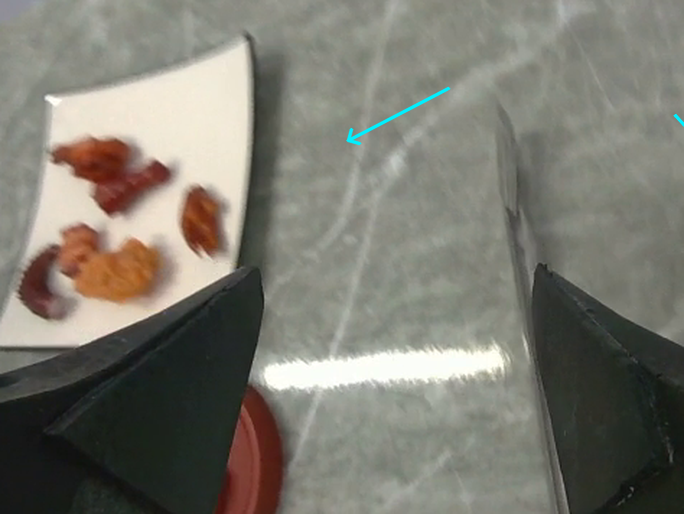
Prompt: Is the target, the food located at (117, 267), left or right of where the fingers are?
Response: left

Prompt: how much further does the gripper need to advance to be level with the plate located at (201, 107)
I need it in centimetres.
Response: ~23.8 cm

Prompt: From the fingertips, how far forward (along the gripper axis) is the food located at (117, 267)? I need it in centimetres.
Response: ~12.1 cm

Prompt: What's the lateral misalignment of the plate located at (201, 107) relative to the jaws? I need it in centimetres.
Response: left by 15.1 cm

